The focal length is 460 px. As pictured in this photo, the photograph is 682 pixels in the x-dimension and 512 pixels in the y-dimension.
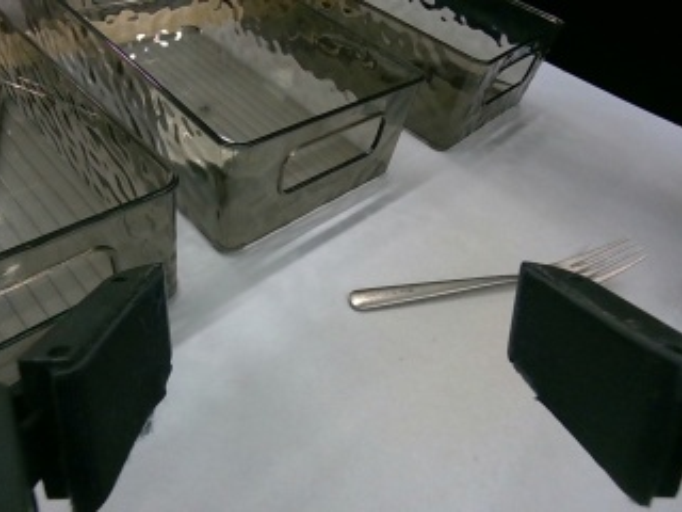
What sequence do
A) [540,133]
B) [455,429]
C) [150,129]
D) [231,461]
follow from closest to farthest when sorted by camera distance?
[231,461] → [455,429] → [150,129] → [540,133]

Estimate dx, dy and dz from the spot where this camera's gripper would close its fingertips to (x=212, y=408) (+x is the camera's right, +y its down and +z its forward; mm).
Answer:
(-58, 61, 89)

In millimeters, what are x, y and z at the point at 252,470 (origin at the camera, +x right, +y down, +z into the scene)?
(-37, 89, 190)

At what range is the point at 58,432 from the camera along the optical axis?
0.199ft

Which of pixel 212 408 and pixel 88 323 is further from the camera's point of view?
pixel 212 408

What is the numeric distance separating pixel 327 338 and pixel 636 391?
17.8 centimetres

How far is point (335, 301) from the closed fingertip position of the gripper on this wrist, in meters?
0.145

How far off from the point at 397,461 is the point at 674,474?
5.92 inches

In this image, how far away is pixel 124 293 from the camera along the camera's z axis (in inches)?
3.15

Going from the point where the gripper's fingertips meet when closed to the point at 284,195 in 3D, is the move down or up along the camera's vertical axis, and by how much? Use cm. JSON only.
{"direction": "up", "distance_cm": 4.2}

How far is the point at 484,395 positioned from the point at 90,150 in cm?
24.3

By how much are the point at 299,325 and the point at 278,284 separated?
0.028 metres

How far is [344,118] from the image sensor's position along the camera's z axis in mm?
251

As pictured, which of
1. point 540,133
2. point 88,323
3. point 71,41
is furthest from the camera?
point 540,133

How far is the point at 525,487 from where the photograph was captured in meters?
0.212

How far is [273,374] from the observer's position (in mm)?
220

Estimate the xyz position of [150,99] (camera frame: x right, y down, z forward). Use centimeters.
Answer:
(-10.1, -8.3, 23.7)

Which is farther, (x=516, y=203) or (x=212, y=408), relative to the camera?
(x=516, y=203)

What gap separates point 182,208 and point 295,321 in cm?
9.9

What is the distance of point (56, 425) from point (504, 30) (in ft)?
1.613

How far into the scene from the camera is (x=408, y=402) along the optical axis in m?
0.227

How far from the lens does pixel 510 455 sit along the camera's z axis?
0.221 meters

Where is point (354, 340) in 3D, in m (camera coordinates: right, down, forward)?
(0.007, 0.044, 0.244)

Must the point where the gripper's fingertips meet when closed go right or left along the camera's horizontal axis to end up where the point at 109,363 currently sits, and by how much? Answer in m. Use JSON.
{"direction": "left", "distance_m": 0.036}

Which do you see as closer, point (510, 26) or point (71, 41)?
point (71, 41)

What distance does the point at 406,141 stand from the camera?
0.381m

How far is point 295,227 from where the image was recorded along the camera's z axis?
0.950 feet
